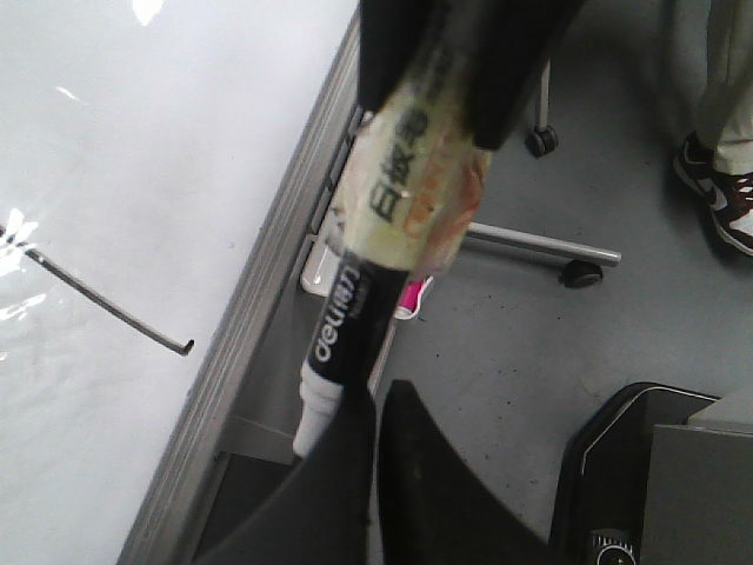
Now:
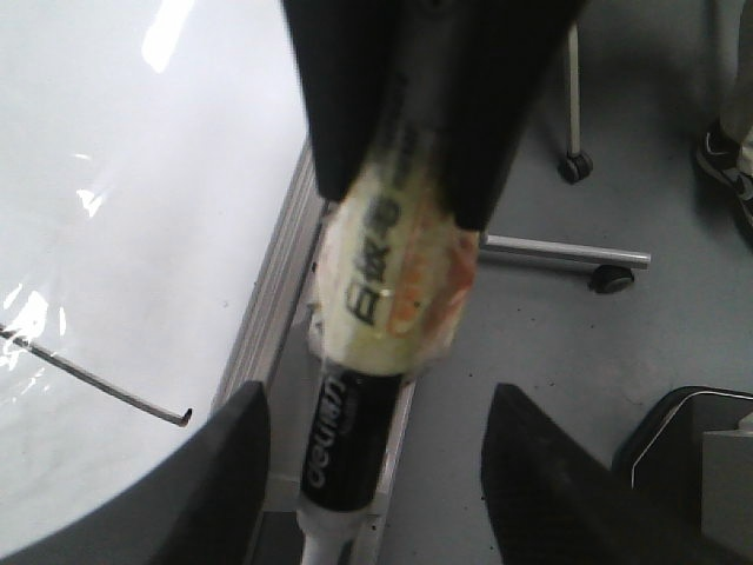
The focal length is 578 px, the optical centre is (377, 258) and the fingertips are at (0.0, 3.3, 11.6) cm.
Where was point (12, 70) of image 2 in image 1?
out of view
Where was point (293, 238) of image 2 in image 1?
[300, 188]
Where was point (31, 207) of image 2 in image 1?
[53, 130]
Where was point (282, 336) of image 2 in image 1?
[283, 280]
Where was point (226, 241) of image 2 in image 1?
[236, 185]
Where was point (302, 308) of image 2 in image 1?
[301, 261]
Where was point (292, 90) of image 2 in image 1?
[306, 46]
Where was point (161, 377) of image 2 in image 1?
[167, 306]
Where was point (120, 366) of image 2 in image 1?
[129, 292]
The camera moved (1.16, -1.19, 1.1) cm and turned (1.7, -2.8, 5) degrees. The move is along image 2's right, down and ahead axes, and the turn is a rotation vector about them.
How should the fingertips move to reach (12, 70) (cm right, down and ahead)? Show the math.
Same point in image 1: out of view, so can't triangulate
Depth by eye ≈ 19.7 cm
Right of the camera = (x - centre x) × depth / focal length = (12 - 377) × 19.7 / 578 = -12.4 cm
Down from the camera = (y - centre y) × depth / focal length = (70 - 258) × 19.7 / 578 = -6.4 cm
From the fingertips = (right, down, depth) - fingertips = (-12.4, -6.4, 19.7) - (0.0, 3.3, 11.6) = (-12.4, -9.7, 8.1) cm
Between the fingers? no
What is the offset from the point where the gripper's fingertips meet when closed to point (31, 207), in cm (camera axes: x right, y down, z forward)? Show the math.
Same point in image 1: (53, 130)
Lens distortion: small
With the camera's turn undone = (53, 130) rotated by (-1.7, 2.8, -5) degrees = (82, 177)
Parallax in x = 82 - 31 = 51 px
Pixels from centre = 82 - 377 = -295 px
Depth = (focal length × move right - pixels from centre × move ahead) / parallax = (578 × 1.16 - (-295) × 1.1) / 51 = (670.48 - (-324.5)) / 51 = 994.98 / 51 = 19.5 cm
Right of the camera ≈ -11.5 cm
Down from the camera ≈ -1.7 cm
From the fingertips = (right, down, depth) - fingertips = (-11.5, -1.7, 19.5) - (0.0, 3.3, 11.6) = (-11.5, -5.0, 7.9) cm
Between the fingers? no
